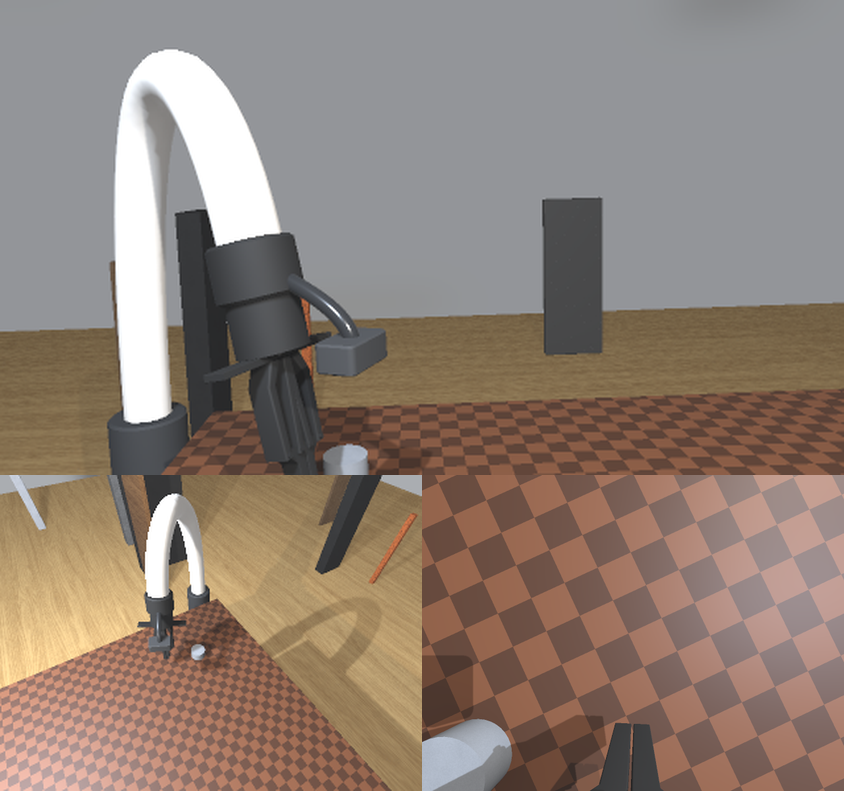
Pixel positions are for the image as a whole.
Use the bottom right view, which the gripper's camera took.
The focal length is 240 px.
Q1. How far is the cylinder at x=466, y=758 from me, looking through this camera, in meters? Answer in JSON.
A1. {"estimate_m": 0.123}

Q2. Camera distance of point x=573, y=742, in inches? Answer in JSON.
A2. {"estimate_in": 5.9}

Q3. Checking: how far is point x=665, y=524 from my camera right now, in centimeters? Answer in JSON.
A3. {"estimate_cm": 15.5}

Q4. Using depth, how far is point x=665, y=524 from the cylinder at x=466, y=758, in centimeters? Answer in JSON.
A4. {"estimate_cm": 17.4}

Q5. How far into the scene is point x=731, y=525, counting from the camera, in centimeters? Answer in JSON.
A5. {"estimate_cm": 15.5}

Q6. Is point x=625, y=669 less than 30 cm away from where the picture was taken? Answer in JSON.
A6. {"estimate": true}

